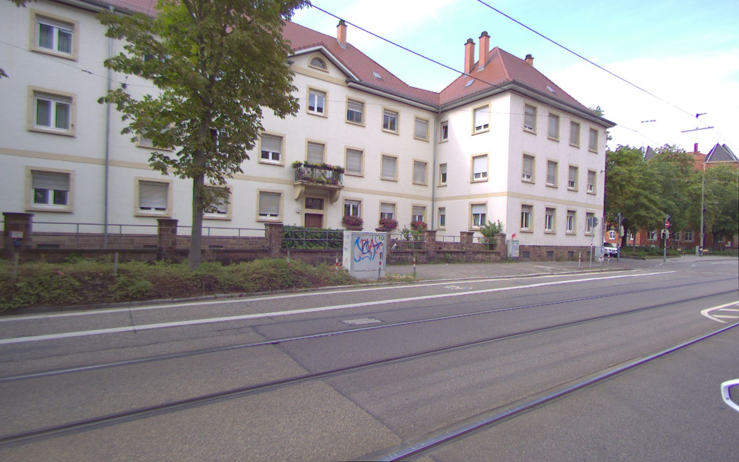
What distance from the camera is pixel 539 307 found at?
27.0ft

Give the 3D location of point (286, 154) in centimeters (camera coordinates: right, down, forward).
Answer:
(-474, -421, 2095)

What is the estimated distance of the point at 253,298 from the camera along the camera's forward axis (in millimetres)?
8298

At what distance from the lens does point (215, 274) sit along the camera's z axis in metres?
8.89

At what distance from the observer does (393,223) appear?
2521 centimetres

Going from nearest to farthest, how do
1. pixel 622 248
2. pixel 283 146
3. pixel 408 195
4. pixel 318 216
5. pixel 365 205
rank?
pixel 283 146
pixel 318 216
pixel 365 205
pixel 408 195
pixel 622 248

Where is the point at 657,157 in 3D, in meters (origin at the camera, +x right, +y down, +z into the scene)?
(44.05, -11.32, 58.63)

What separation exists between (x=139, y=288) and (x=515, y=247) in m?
20.2

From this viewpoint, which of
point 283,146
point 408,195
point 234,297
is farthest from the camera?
point 408,195

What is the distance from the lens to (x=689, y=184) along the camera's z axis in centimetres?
5449

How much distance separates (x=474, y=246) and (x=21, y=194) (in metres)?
22.5

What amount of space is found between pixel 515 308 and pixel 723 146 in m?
94.5

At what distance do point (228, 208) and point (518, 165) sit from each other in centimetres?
1706

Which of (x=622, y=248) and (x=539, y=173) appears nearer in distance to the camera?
(x=539, y=173)

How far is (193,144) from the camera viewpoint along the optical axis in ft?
29.5

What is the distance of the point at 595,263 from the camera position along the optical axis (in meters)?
23.8

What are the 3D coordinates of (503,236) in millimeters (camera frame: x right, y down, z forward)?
(7831, 192, 22683)

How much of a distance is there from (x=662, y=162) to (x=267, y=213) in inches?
2174

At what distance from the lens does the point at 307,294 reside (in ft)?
28.9

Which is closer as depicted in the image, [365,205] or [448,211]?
[365,205]

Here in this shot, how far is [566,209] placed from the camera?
2710 centimetres

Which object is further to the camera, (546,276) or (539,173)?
(539,173)

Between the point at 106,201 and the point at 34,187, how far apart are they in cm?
248
